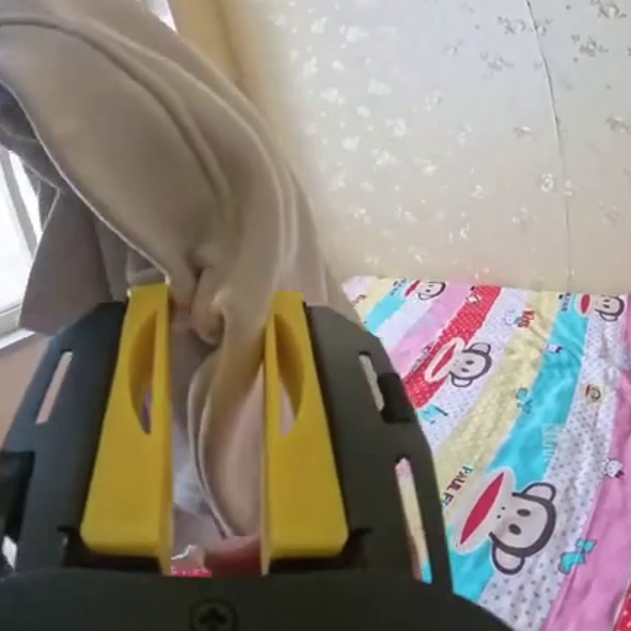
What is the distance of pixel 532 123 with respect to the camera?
1.057m

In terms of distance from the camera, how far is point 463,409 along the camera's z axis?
84.0cm

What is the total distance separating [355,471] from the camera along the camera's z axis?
7.3 cm

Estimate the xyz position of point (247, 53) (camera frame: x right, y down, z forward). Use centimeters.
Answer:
(-24.0, -112.6, 152.3)

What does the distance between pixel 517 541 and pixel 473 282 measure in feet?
3.277

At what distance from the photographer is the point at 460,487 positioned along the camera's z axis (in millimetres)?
655

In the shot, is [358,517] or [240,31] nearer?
[358,517]

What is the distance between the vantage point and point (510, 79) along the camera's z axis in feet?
3.398

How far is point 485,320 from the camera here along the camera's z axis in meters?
1.157

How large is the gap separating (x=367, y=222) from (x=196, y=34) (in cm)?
107.1

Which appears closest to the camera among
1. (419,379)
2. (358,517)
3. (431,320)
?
(358,517)

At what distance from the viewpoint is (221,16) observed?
1.498 m

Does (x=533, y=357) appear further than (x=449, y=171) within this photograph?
No

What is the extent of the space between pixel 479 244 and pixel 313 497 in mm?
1403

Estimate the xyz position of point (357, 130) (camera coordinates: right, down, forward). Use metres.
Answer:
(0.176, -0.671, 1.426)

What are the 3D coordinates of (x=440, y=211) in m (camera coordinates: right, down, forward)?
(0.440, -0.349, 1.372)

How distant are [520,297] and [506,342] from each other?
0.276 m

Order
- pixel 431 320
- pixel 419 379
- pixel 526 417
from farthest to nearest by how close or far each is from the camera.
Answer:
pixel 431 320, pixel 419 379, pixel 526 417

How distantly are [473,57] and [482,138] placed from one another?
0.245 m

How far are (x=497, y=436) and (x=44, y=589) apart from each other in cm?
83.0

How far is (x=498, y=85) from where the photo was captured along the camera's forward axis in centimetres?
106.4

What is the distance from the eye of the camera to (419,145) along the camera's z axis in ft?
4.295

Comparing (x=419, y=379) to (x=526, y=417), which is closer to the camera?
(x=526, y=417)
